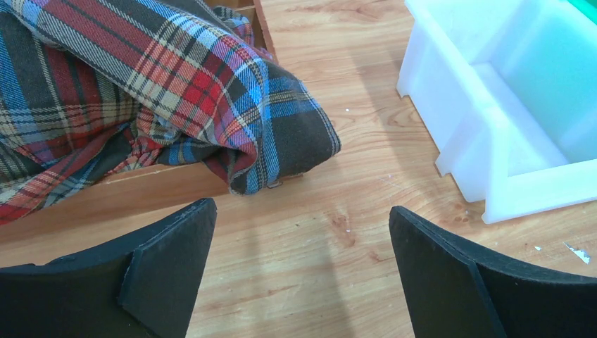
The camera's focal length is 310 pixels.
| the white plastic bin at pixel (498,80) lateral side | right |
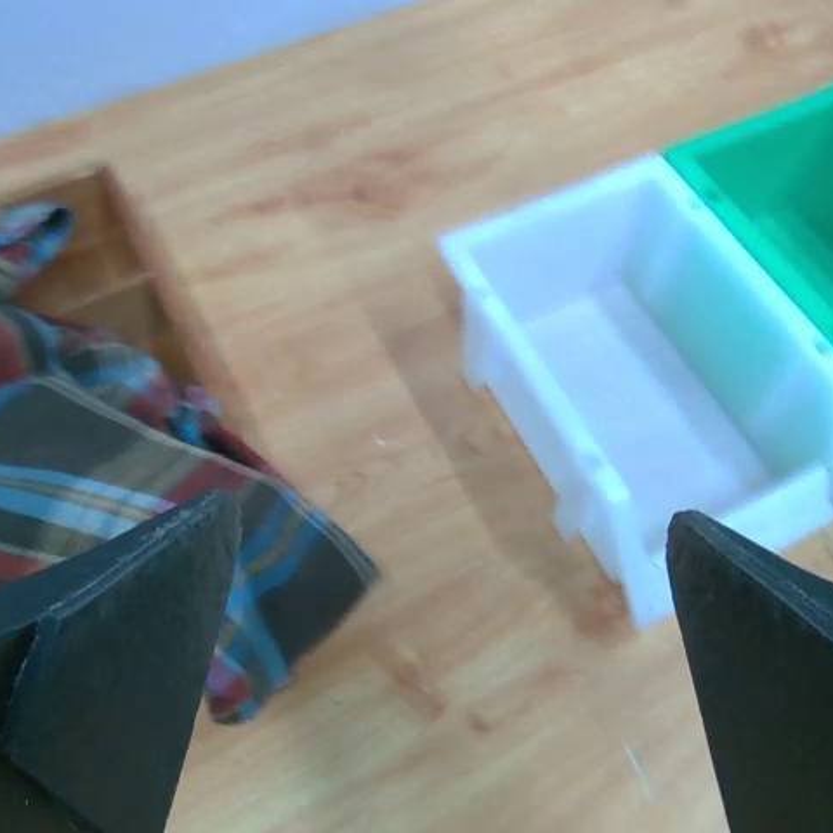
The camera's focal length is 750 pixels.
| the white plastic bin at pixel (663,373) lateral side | right |
